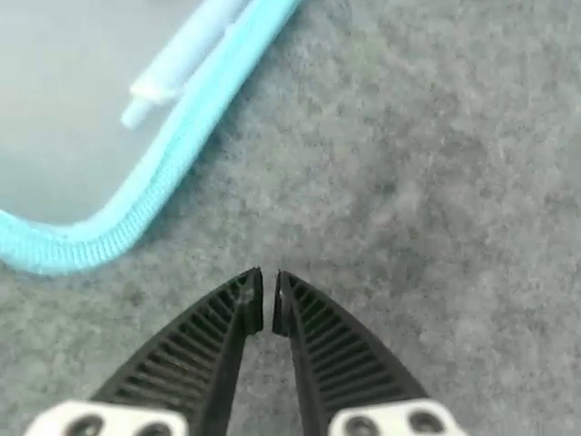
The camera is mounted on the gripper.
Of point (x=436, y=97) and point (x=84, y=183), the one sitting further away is point (x=436, y=97).
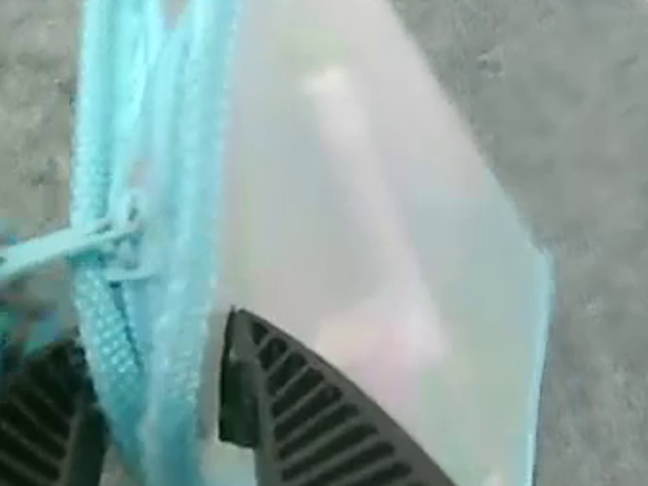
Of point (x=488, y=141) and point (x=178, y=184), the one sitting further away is point (x=488, y=141).
